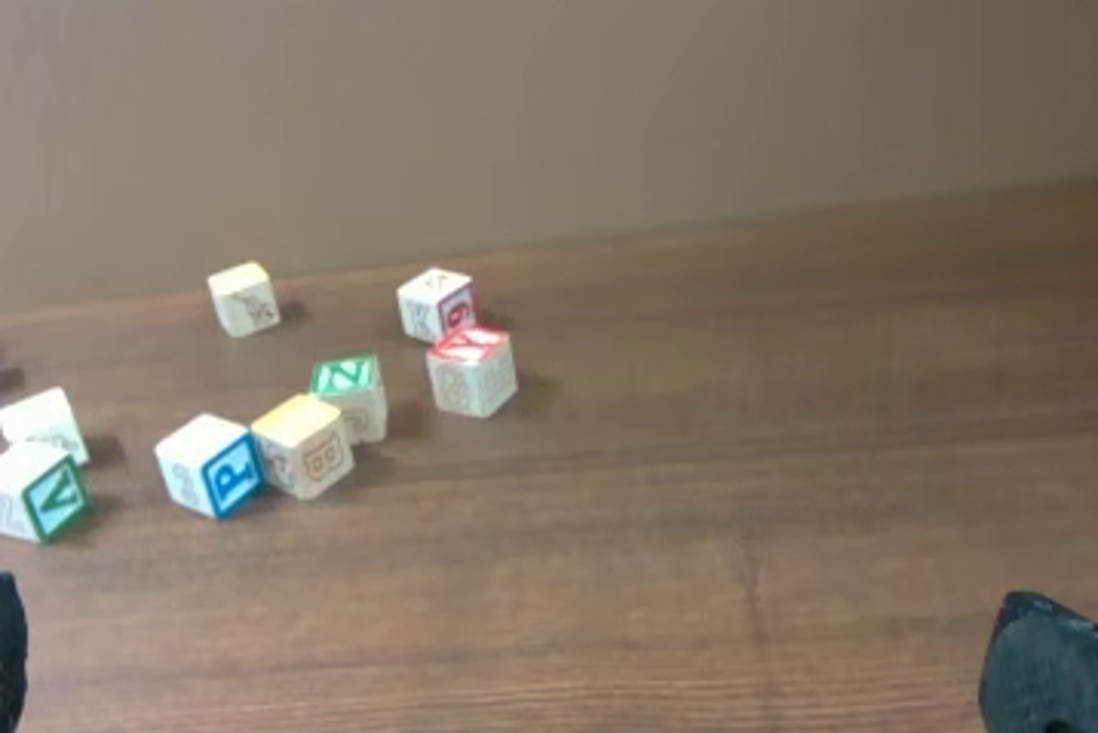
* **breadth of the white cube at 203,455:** 43 millimeters.
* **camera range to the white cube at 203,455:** 420 millimeters.
